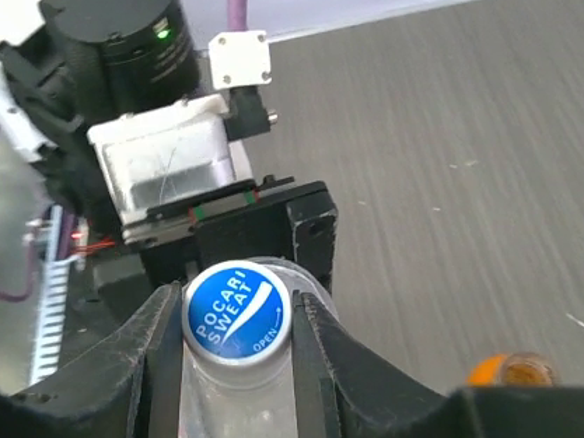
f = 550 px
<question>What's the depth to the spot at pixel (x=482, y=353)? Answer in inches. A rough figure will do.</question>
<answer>19</answer>
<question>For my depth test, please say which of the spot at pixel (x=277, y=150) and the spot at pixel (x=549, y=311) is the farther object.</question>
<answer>spot at pixel (x=277, y=150)</answer>
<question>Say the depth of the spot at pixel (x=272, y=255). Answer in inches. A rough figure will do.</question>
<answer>10</answer>
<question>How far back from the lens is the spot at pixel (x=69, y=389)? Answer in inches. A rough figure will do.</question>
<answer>3</answer>
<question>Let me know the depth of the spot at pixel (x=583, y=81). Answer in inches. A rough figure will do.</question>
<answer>24</answer>
